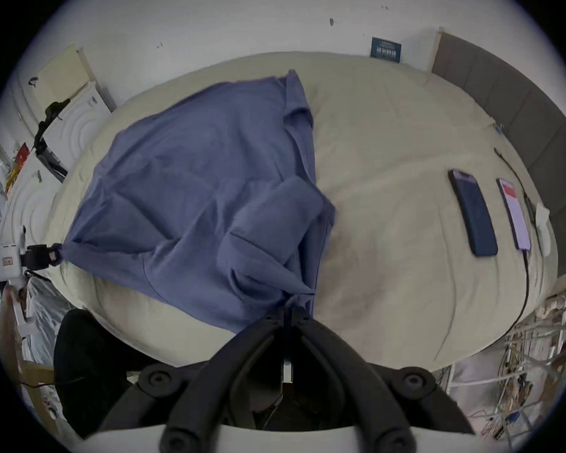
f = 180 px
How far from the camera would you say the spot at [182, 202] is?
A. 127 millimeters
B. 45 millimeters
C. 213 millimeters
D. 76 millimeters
C. 213 millimeters
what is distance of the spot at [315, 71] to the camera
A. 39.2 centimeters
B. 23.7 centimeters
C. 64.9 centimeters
A. 39.2 centimeters
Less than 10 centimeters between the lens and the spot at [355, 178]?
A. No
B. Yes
A. No
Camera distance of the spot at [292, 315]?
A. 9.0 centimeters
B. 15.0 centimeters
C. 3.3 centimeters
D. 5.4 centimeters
A. 9.0 centimeters
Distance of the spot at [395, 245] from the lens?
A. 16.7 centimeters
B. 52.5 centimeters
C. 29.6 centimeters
A. 16.7 centimeters
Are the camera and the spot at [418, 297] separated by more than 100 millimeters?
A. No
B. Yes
B. Yes
